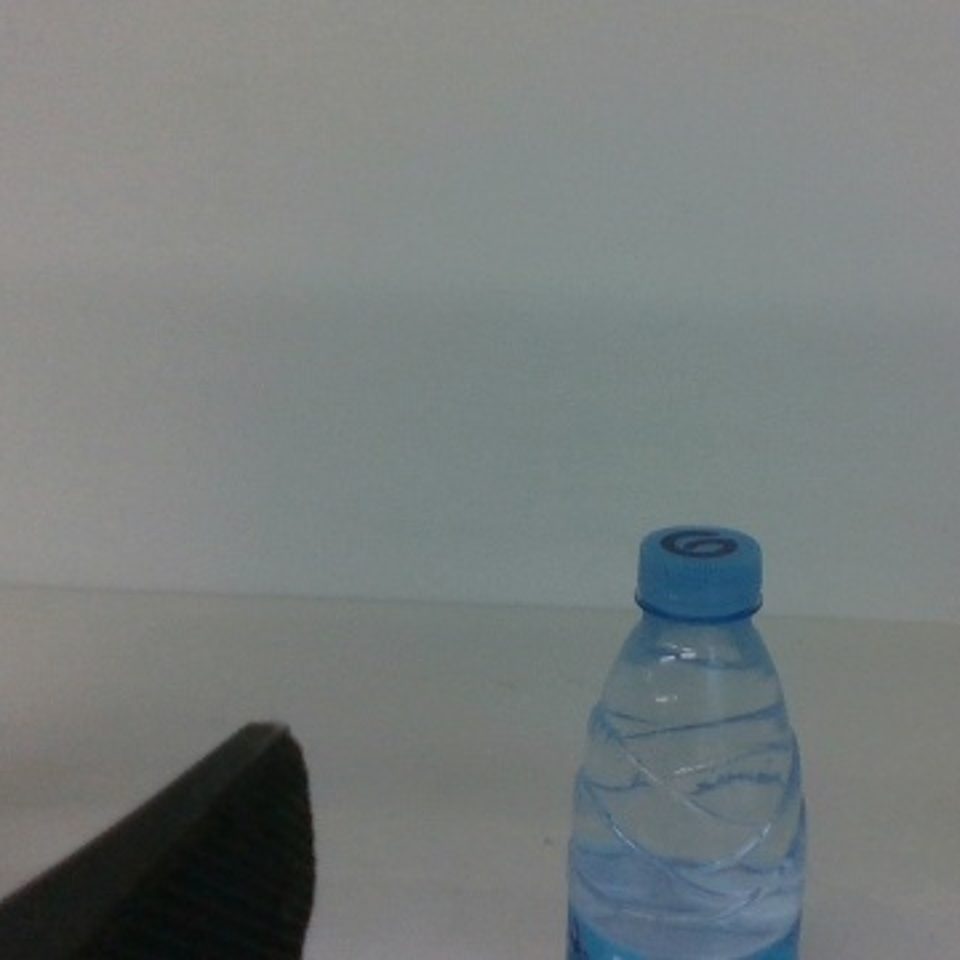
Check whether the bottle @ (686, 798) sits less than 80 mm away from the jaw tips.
No.
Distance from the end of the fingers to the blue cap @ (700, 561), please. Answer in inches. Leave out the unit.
7.1
